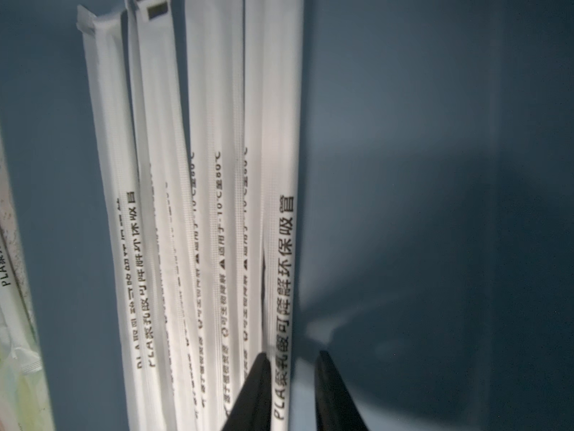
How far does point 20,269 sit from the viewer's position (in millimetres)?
181

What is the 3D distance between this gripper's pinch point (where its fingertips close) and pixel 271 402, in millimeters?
25

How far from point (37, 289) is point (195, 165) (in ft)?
0.282

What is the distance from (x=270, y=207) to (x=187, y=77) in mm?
64

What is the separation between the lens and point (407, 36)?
0.078 metres

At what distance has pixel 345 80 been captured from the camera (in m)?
0.085

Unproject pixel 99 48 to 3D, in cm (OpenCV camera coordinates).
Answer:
(-8.9, -7.3, 11.5)

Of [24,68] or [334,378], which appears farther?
[24,68]

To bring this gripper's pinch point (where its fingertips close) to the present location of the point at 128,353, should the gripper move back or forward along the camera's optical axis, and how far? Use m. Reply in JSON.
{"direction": "forward", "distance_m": 0.039}

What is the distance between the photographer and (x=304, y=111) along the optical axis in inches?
3.58

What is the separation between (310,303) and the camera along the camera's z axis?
0.099 meters

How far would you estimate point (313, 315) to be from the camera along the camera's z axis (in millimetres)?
99

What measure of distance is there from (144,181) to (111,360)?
9.3 centimetres

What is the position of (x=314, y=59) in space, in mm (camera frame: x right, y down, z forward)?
(10, -52, 88)

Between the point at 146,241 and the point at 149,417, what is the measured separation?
3.73 inches

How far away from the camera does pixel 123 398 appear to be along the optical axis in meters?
0.134

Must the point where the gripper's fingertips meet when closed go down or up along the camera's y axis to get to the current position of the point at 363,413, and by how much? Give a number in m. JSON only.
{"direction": "down", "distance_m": 0.021}

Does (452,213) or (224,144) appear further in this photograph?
(224,144)

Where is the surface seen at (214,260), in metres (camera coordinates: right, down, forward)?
(-0.032, 0.019, 0.106)

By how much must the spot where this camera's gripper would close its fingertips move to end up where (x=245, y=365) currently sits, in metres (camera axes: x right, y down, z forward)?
(-0.018, 0.010, 0.013)

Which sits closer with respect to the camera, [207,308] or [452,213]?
[452,213]

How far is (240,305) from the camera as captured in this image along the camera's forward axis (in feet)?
0.343

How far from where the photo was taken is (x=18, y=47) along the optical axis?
10.0 centimetres

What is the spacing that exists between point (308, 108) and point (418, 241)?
0.059 m

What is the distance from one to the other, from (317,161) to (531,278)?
7.4 cm
